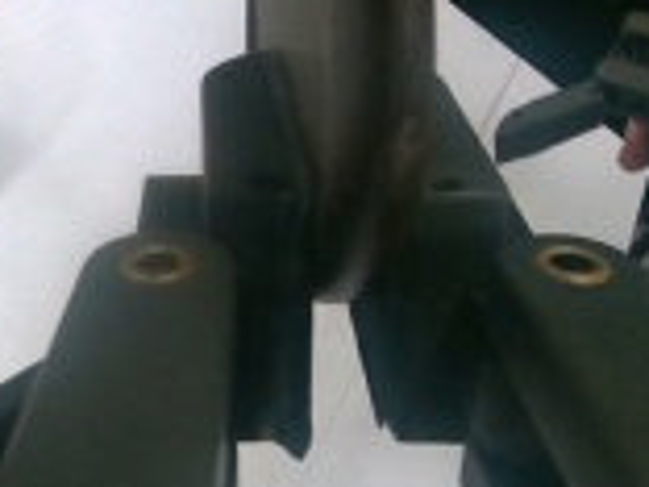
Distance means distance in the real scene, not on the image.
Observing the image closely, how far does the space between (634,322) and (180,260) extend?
39 millimetres

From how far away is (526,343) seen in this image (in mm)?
77

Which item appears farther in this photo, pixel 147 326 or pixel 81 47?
pixel 81 47

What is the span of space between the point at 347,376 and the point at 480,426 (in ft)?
0.92

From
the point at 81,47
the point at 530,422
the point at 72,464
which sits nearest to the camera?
the point at 72,464

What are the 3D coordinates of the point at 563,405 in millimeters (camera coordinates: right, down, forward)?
(18, 12, 70)

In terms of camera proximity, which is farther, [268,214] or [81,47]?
[81,47]

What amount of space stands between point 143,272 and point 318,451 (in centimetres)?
27.2

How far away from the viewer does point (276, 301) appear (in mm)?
88

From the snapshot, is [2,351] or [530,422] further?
[2,351]

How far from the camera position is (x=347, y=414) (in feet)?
1.17

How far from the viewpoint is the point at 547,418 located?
2.84 inches

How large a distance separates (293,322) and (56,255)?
25.4 cm

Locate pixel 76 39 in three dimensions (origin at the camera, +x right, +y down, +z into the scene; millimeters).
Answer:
(-108, -88, 382)

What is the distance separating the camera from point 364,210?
0.08 meters

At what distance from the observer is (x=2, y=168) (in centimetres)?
33.0

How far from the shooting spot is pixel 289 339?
0.290 ft

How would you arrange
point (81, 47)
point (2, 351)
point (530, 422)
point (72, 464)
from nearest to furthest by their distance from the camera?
point (72, 464), point (530, 422), point (2, 351), point (81, 47)

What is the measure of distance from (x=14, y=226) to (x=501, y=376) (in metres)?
0.27

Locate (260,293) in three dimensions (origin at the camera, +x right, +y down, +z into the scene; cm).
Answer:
(-0.6, 0.5, 8.7)

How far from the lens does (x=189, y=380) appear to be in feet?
0.22

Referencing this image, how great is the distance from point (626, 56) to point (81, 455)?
31.7cm

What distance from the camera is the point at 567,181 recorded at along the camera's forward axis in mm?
517
